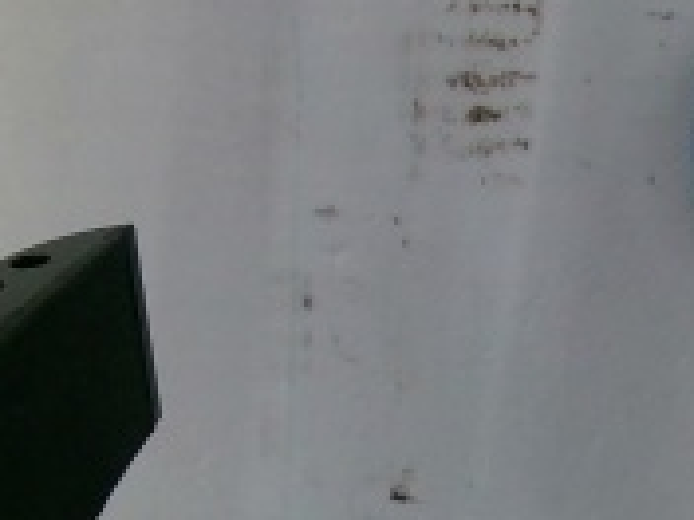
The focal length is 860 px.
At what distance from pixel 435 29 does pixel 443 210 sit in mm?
59

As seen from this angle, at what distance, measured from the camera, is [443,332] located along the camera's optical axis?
0.29 m

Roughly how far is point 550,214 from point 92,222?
15.3 centimetres

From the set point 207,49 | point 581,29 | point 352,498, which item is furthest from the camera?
point 352,498

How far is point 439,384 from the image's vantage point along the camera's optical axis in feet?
0.96

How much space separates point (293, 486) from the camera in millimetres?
309

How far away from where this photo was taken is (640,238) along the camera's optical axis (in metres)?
0.27

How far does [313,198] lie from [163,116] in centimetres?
5.5

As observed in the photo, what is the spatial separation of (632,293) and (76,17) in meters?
0.20

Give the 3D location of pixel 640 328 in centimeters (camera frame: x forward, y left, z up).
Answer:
(27.9, -9.9, -2.3)

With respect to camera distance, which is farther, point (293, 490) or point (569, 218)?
point (293, 490)

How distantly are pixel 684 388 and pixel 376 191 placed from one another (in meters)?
0.12

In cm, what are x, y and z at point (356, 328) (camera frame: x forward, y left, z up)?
(29.5, -0.4, -2.3)

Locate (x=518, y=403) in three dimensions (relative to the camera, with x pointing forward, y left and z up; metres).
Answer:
(0.291, -0.059, -0.050)

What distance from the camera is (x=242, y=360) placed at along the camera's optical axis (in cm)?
30.3

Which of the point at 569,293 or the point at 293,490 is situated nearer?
the point at 569,293

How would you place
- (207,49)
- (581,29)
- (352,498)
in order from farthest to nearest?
(352,498) → (207,49) → (581,29)

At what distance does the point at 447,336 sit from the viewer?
0.952ft

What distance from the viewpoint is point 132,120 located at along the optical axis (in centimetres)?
29.3

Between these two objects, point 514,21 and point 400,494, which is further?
point 400,494

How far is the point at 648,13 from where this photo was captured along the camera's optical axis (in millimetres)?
261

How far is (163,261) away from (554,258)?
13.1cm

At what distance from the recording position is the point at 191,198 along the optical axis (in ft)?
0.97
